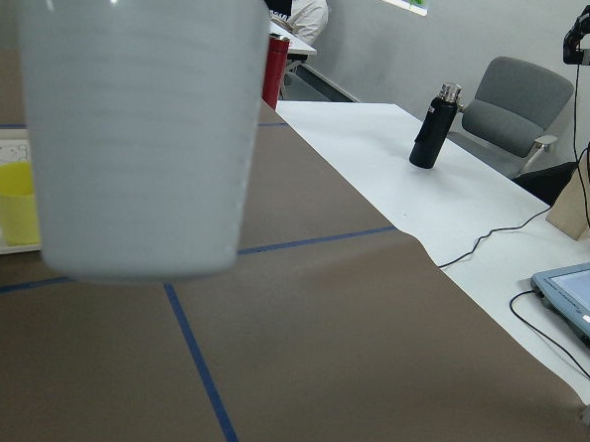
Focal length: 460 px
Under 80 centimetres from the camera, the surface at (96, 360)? Yes.
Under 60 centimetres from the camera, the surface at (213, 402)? Yes.
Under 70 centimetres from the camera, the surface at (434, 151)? No.
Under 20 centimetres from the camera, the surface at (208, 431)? No.
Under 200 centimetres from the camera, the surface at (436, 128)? Yes.
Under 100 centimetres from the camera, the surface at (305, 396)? Yes.
